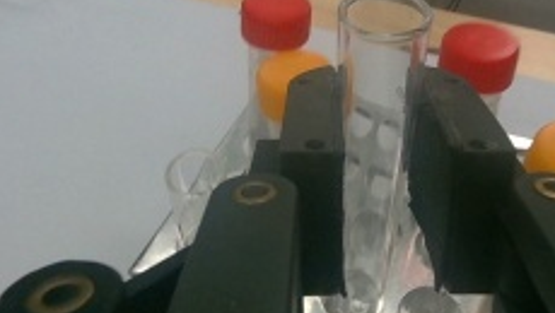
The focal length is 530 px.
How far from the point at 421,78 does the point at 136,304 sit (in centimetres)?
5.7

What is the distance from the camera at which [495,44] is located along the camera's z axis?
0.132 meters

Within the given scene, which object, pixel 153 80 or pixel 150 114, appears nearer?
pixel 150 114

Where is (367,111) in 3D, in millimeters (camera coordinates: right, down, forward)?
(16, -8, 92)

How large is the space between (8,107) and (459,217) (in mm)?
314

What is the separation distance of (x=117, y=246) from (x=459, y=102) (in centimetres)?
20.3

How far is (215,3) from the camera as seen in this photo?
0.452 metres

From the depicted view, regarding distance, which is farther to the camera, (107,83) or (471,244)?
(107,83)

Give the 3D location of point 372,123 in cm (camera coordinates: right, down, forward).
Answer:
(1.7, -0.6, 9.3)

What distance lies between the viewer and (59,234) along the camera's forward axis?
262mm

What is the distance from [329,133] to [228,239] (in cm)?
2.7

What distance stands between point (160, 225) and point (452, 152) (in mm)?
206

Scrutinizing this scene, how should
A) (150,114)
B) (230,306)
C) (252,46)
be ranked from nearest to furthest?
(230,306) < (252,46) < (150,114)

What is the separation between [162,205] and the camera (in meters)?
0.272

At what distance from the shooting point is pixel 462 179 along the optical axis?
77 millimetres

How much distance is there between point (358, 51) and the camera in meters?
0.086

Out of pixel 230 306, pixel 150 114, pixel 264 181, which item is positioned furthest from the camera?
pixel 150 114

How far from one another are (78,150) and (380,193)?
24.0 cm

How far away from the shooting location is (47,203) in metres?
0.276

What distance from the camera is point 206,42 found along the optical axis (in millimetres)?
374

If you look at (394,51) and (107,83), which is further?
(107,83)

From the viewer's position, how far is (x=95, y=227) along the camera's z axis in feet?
0.869

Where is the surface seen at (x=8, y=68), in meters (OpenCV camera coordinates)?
(-0.173, -0.058, 0.355)
